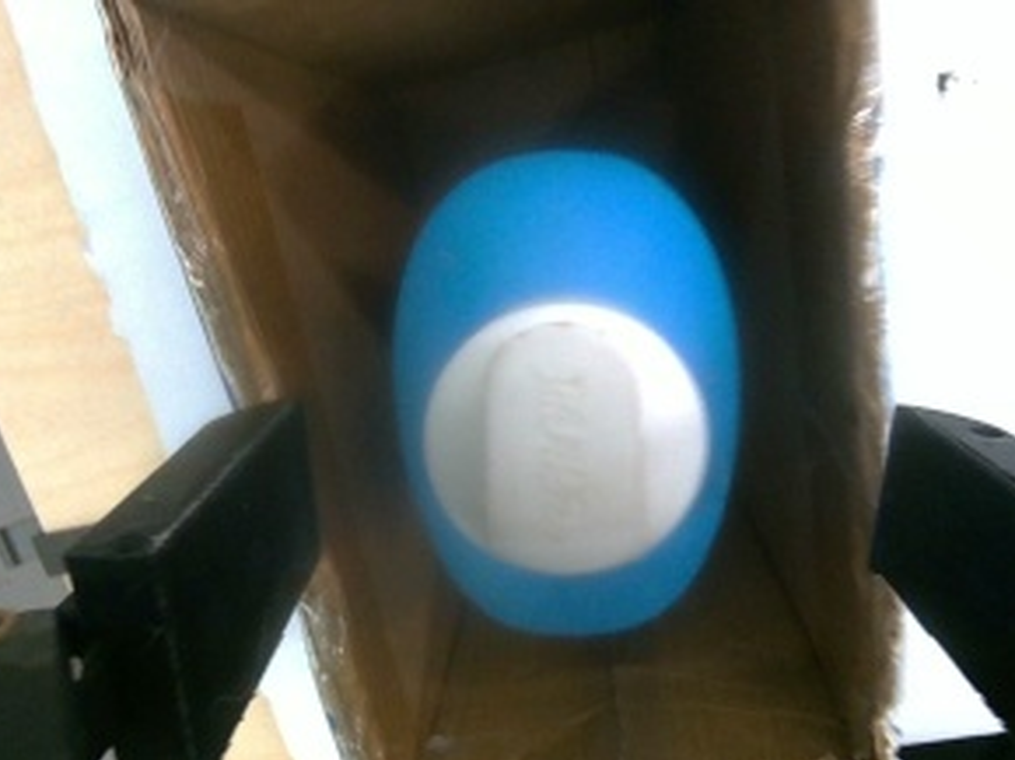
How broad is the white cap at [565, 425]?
approx. 0.035m

